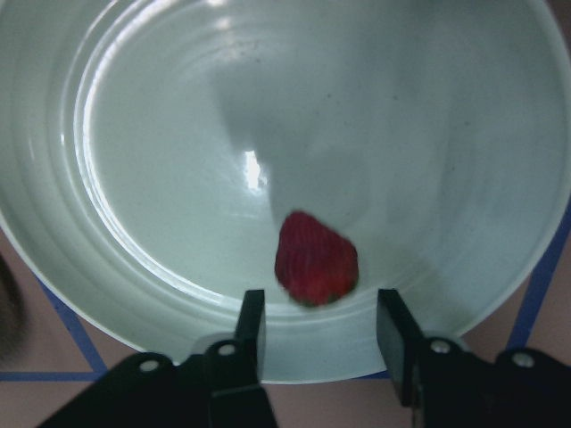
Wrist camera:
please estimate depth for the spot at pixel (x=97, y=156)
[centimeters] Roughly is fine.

15 cm

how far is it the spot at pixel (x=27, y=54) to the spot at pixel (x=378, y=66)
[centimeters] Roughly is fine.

11 cm

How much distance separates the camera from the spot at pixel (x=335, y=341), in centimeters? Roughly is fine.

20 cm

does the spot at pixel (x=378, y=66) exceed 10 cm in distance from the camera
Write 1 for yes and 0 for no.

1

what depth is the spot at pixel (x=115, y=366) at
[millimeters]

105 mm

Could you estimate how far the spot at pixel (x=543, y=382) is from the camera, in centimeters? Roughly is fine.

10 cm

